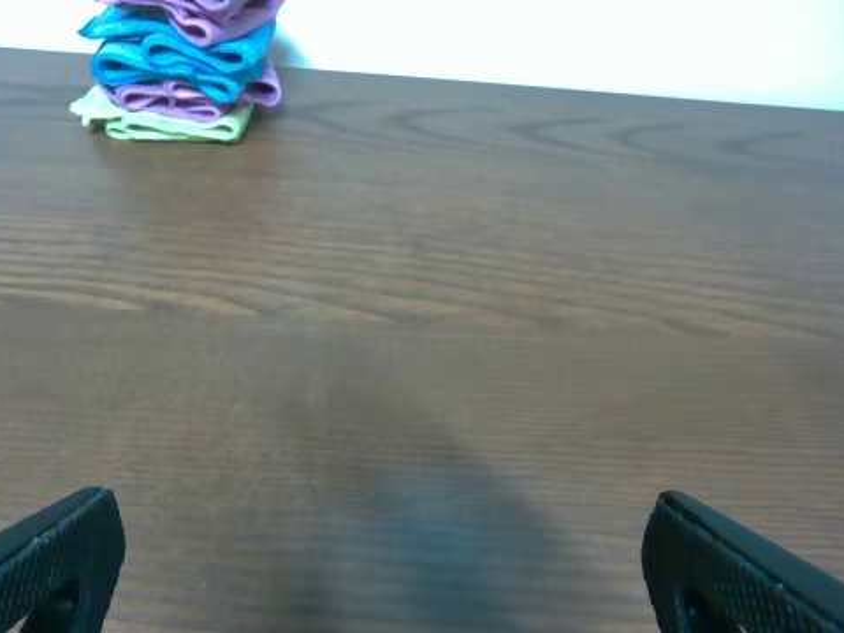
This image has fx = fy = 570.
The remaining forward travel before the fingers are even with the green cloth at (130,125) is 38 centimeters.
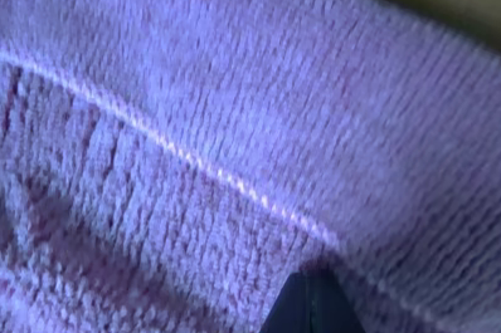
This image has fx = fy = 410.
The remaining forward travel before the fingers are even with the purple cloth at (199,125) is 2 centimeters.
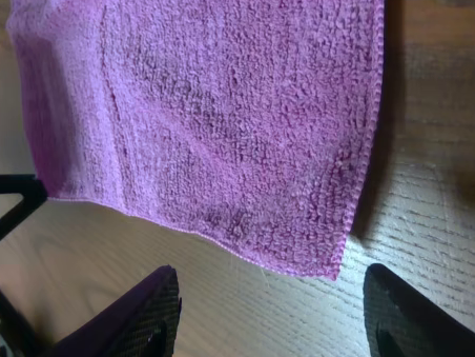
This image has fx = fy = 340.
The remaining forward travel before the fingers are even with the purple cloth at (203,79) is 9 centimeters.
